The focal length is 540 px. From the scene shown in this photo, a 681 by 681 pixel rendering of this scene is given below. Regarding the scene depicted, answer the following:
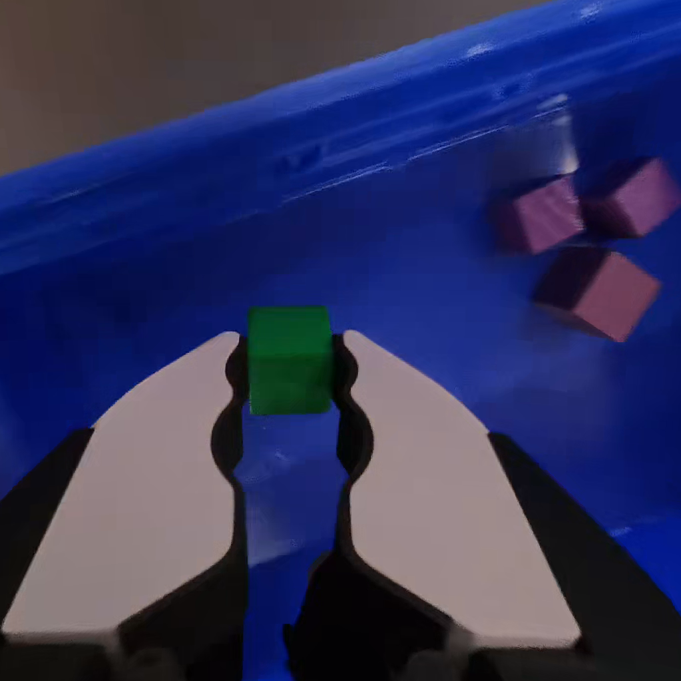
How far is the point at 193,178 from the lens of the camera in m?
0.105

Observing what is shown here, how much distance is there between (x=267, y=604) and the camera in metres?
0.214

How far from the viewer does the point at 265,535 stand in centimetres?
20.8

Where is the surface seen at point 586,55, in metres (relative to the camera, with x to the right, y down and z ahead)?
(0.051, -0.060, 0.123)

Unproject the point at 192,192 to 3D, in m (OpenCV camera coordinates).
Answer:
(-0.034, -0.033, 0.118)

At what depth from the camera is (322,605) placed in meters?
0.212

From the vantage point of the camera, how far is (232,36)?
0.575 feet

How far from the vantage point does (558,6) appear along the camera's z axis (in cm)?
9.4

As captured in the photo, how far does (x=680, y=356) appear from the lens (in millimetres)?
242

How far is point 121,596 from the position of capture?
0.062 meters

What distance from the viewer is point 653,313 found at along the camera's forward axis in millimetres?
234
